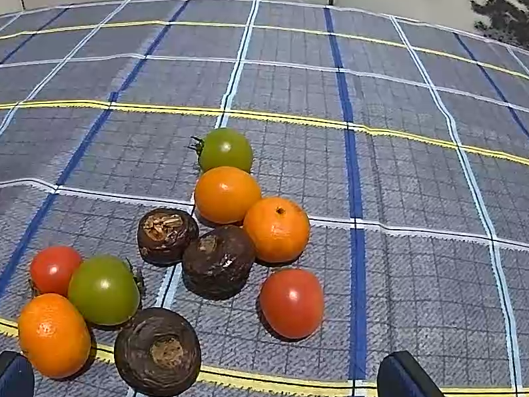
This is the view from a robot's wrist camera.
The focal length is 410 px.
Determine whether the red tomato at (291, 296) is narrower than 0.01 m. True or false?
False

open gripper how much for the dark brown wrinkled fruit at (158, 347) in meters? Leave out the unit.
0.039

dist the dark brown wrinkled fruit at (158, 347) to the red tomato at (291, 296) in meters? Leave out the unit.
0.066

